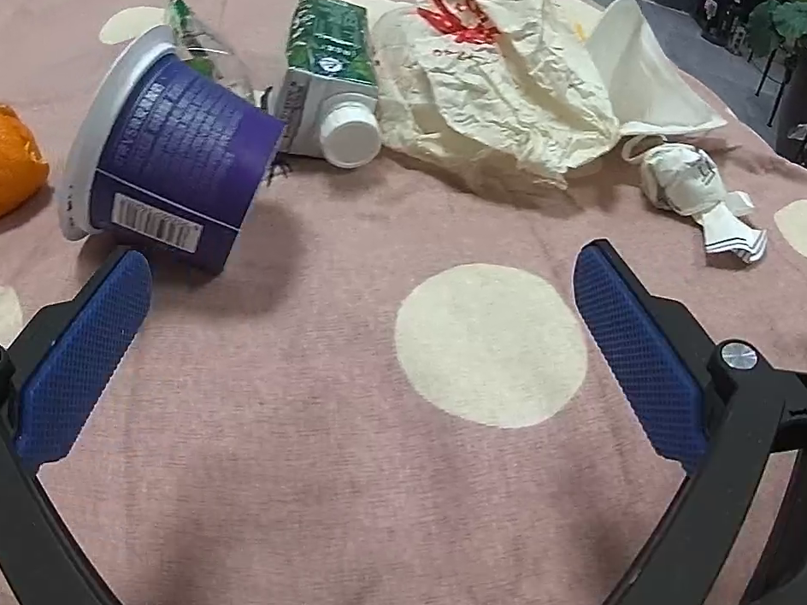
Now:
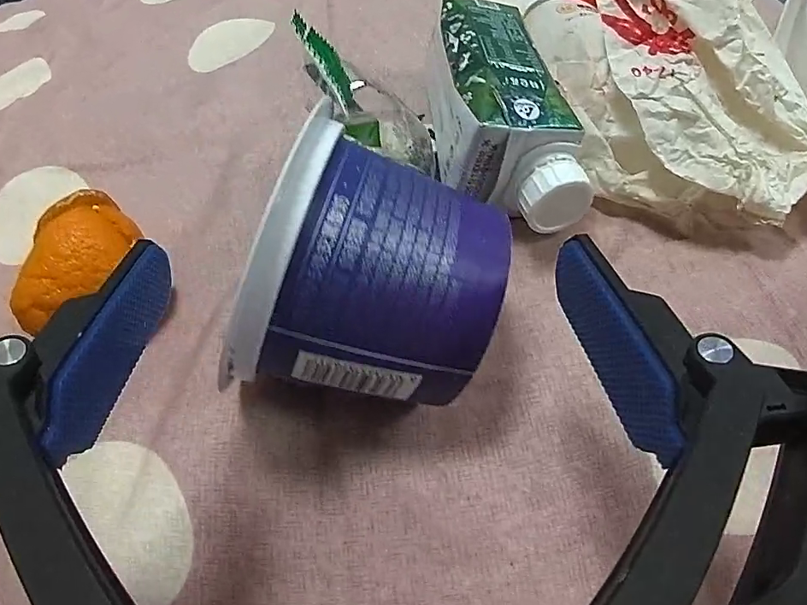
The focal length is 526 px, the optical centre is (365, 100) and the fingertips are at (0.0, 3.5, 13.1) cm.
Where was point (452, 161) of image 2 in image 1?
[271, 103]
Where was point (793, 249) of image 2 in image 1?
[578, 213]
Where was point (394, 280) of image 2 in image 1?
[184, 144]
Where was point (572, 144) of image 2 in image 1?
[365, 97]
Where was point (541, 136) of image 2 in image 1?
[339, 85]
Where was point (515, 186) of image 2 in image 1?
[319, 125]
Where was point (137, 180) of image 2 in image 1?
[40, 116]
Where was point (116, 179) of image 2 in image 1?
[24, 113]
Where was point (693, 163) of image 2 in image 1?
[477, 125]
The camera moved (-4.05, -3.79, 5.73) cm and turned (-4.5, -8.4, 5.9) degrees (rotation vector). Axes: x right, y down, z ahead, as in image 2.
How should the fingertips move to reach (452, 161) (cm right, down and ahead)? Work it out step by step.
Same point in image 1: (271, 103)
Lens distortion: small
Corrected for the turn = (271, 103) rotated by (4.5, 8.4, -5.9) degrees = (348, 67)
Shift in x = 348 - 452 = -104 px
Pixels from centre = 348 - 365 = -17 px
Depth = (focal length * move right - pixels from centre * move ahead) / shift = (526 * (-4.05) - (-17) * 5.73) / (-104) = (-2130.3 - (-97.41)) / (-104) = -2032.89 / (-104) = 19.5 cm
Right of the camera = (x - centre x) * depth / focal length = (452 - 365) * 19.5 / 526 = 3.2 cm
Down from the camera = (y - centre y) * depth / focal length = (161 - 100) * 19.5 / 526 = 2.3 cm
Offset = (right, down, depth) - fingertips = (3.2, 2.3, 19.5) - (0.0, 3.5, 13.1) = (3.2, -1.2, 6.4) cm
Would closing now pinch that exact spot? no
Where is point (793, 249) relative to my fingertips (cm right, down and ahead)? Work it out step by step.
Same point in image 1: (578, 213)
Lens distortion: too large to triangulate
Depth: about 15.8 cm
Right of the camera: about 17.9 cm
Down from the camera: about 6.2 cm
Offset = (right, down, depth) - fingertips = (17.9, 6.2, 15.8) - (0.0, 3.5, 13.1) = (17.9, 2.7, 2.7) cm
Would closing now pinch that exact spot? no
